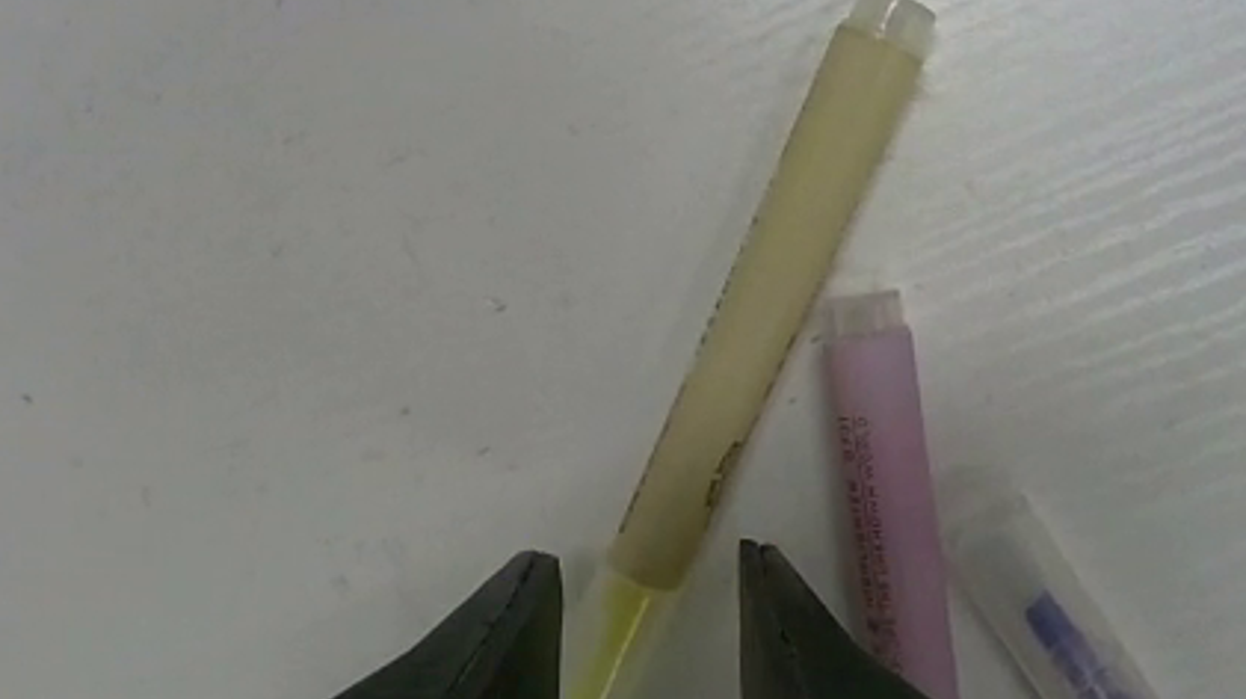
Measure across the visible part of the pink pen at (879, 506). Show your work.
True span ≈ 1.1 cm
Edges: (846, 511), (934, 500)
Span in pixels = √((934 - 846)² + (511 - 500)²) = 89 px
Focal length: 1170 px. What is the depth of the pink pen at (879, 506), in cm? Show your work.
Depth = focal length · true span / span in pixels = 1170 · 1.1 / 89 = 14.5 cm
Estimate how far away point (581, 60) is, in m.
0.154
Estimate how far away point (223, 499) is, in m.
0.178
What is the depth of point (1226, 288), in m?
0.142
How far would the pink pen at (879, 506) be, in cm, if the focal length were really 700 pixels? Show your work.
Depth = focal length · true span / span in pixels = 700 · 1.1 / 89 = 8.7 cm
